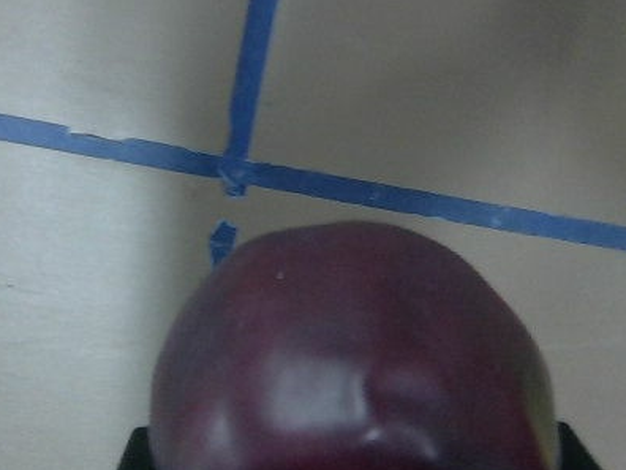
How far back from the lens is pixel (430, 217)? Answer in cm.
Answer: About 27.6cm from the camera.
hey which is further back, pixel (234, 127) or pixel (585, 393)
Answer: My answer is pixel (585, 393).
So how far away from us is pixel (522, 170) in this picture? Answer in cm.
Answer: Somewhere near 27.2cm.
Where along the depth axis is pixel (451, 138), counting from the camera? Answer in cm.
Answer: About 26.6cm from the camera.
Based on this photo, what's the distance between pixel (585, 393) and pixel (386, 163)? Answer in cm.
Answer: 12.7cm
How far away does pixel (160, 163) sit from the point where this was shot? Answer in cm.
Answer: I'd say 26.5cm.
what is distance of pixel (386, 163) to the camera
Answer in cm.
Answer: It's 26.8cm away.
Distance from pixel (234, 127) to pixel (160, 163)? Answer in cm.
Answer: About 3.0cm, straight-line.
